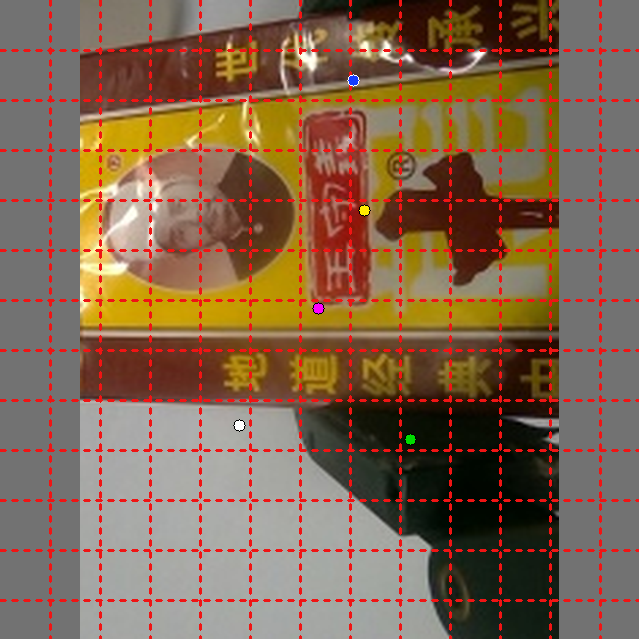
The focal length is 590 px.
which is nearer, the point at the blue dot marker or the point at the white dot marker The point at the blue dot marker
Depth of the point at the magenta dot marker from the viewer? 3.1 inches
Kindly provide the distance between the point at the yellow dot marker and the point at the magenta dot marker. 0.6 inches
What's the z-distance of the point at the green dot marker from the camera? 2.9 inches
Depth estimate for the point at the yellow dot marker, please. 3.0 inches
